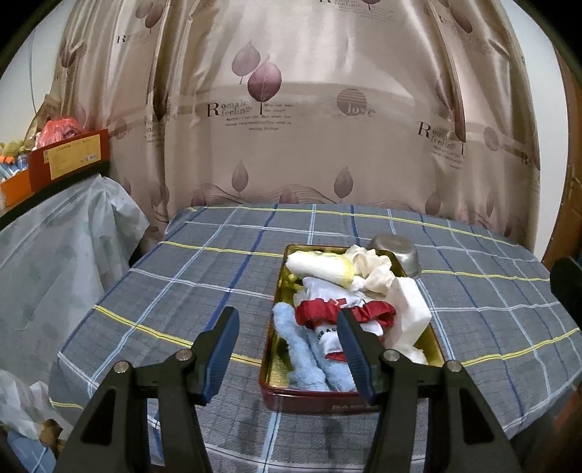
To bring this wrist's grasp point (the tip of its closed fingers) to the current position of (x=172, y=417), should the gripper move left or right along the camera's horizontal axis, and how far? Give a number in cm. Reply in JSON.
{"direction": "left", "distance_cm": 3.2}

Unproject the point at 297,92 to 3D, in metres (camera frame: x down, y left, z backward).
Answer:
(-0.407, -0.027, -0.471)

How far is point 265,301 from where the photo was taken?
1.009 ft

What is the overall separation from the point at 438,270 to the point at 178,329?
1.528ft

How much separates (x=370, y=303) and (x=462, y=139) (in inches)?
21.36

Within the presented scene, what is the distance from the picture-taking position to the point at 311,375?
16.6 cm

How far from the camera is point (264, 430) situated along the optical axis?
15.3cm

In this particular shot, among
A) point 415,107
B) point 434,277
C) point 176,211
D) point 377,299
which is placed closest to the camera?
point 377,299

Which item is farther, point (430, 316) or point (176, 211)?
point (176, 211)

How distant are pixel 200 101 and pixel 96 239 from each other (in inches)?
22.20

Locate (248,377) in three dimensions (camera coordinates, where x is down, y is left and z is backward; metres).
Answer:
(0.132, 0.040, -0.205)

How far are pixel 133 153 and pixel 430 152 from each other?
947mm

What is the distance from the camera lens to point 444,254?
428mm

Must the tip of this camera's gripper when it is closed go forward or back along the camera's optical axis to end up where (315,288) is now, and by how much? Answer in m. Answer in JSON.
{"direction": "forward", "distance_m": 0.087}

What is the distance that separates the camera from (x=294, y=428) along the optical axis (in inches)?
6.12

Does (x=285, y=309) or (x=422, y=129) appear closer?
(x=285, y=309)

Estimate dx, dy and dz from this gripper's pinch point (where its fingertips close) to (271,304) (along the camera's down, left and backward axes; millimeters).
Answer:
(39, 21, -173)

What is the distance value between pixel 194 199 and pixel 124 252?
0.412m

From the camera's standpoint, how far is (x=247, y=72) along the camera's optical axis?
0.458 metres

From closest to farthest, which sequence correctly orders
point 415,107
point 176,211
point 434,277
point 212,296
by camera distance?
point 212,296 → point 434,277 → point 415,107 → point 176,211

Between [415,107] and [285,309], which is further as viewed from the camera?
[415,107]

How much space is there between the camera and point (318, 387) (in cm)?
16.0

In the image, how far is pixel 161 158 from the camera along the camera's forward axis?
1.700ft

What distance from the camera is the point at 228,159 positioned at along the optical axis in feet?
1.919

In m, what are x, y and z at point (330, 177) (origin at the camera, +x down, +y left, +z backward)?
(-0.203, -0.118, -0.581)

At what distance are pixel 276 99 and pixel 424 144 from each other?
1.369 feet

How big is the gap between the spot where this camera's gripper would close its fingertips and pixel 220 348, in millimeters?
54
